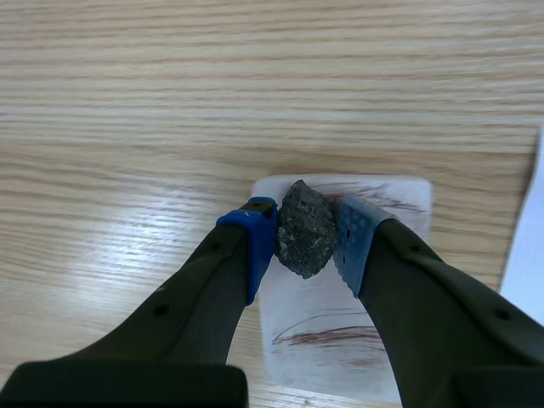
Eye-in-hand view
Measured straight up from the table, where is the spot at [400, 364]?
0.048 m
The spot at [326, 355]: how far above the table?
0.015 m
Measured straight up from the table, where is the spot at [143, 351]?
0.087 m
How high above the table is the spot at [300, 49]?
0.000 m
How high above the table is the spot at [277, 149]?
0.000 m
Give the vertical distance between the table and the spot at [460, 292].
0.055 m
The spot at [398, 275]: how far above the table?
0.039 m
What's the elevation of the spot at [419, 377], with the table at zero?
0.057 m
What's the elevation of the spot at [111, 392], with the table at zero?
0.101 m
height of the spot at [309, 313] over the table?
0.016 m
